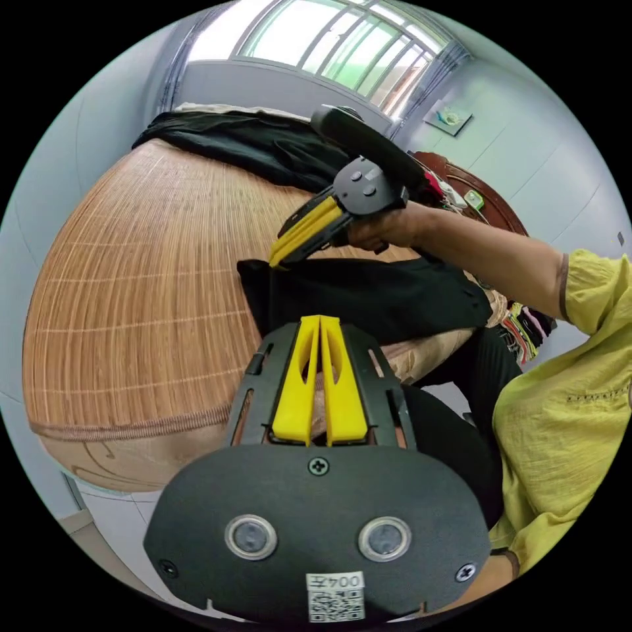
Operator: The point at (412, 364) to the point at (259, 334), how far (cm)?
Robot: 33.6
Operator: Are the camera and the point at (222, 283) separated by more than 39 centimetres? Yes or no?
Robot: No
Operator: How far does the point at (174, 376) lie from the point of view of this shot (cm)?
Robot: 18.8
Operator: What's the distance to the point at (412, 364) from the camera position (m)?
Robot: 0.389
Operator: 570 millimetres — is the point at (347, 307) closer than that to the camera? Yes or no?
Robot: Yes
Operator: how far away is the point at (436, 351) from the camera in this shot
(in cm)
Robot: 48.7
